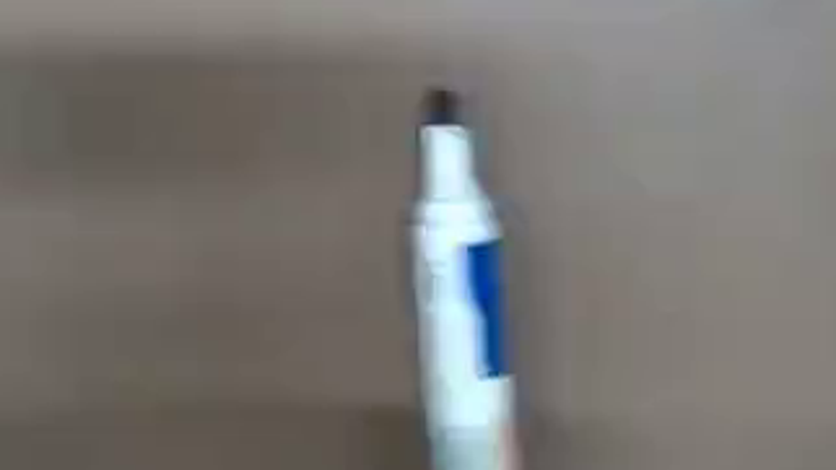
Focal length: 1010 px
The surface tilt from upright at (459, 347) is 72 degrees.
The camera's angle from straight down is 11 degrees.
